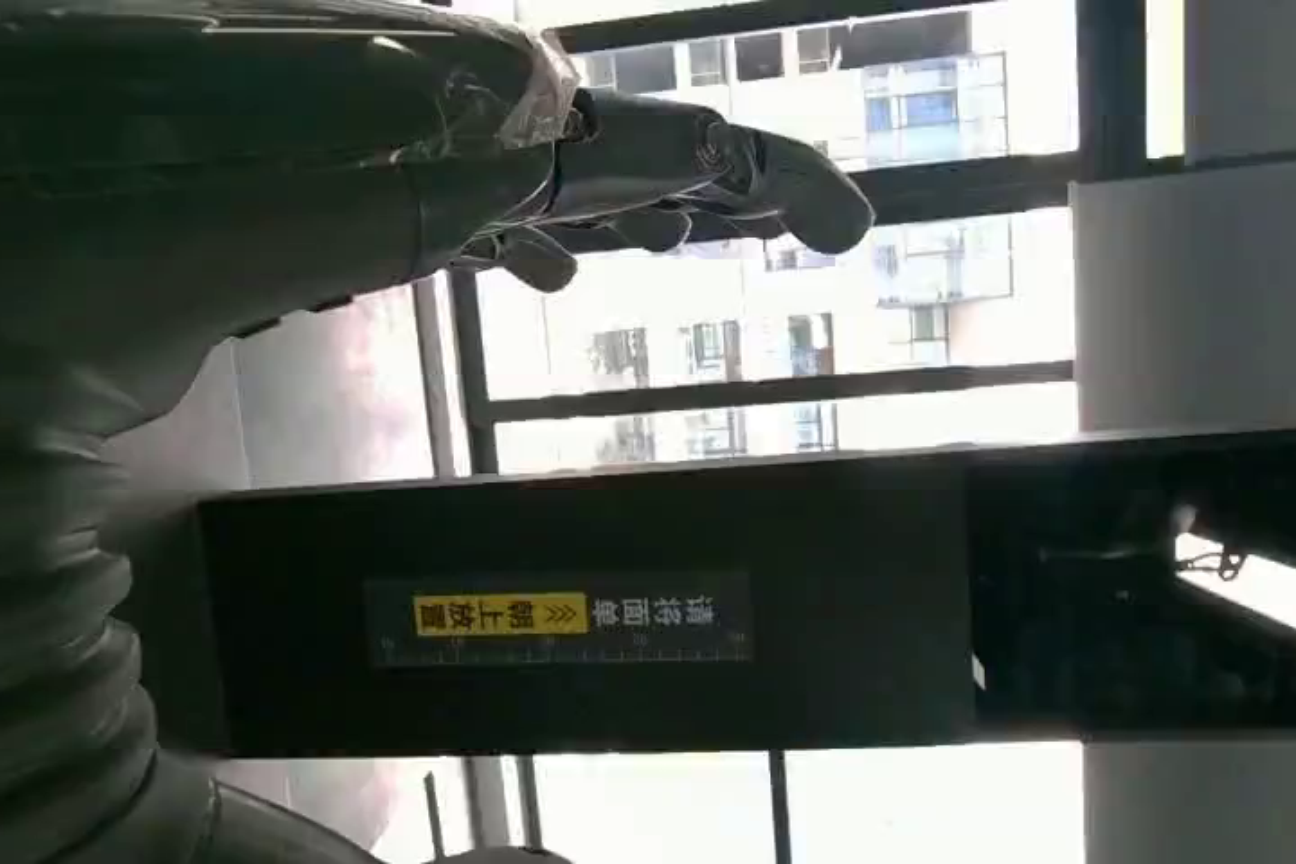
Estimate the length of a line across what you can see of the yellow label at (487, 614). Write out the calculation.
True span: about 9.1 cm
Edges: (415, 616), (587, 613)
Span in the image = sqrt((587 - 415)^2 + (616 - 613)^2) = 172 px
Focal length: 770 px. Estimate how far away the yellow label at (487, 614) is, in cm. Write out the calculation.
Depth = focal length * true span / span in the image = 770 * 9.1 / 172 = 40.7 cm
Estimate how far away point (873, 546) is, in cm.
36.4
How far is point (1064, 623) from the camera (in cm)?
35.6
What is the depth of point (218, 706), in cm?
40.8
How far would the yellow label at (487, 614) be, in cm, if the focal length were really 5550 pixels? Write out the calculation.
Depth = focal length * true span / span in the image = 5550 * 9.1 / 172 = 293.6 cm
